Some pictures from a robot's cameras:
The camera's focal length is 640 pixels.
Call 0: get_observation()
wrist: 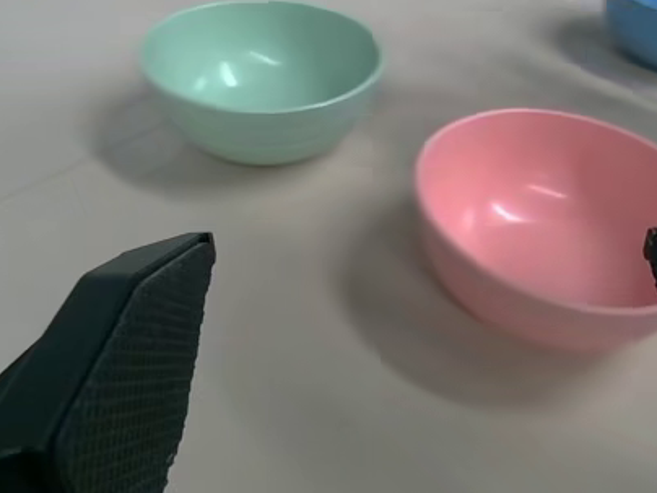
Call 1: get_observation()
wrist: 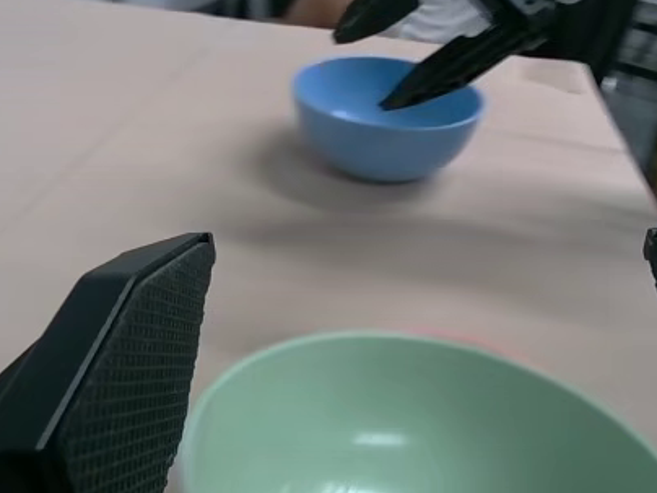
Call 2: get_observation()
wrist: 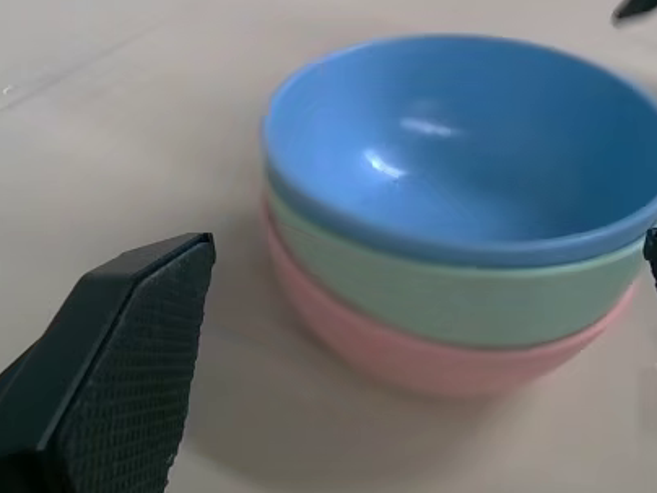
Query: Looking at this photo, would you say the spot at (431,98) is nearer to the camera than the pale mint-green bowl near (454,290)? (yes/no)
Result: No
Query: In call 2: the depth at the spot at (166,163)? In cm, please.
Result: Approximately 30.6 centimeters
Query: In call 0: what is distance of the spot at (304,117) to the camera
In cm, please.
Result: Approximately 30.4 centimeters
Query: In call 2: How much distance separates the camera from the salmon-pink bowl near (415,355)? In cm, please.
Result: Approximately 18.5 centimeters
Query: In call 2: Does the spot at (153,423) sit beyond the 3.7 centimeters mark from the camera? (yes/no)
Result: Yes
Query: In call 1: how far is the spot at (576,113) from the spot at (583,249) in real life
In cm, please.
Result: Approximately 24.1 centimeters
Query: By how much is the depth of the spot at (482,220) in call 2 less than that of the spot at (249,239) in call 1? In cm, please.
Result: 11.2 centimeters
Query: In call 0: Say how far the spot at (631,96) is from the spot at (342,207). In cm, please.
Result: Approximately 24.1 centimeters
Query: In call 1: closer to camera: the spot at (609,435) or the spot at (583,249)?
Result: The spot at (609,435)
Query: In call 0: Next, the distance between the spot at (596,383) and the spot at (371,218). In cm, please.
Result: Approximately 12.9 centimeters
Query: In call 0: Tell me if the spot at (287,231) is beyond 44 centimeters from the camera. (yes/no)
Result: No
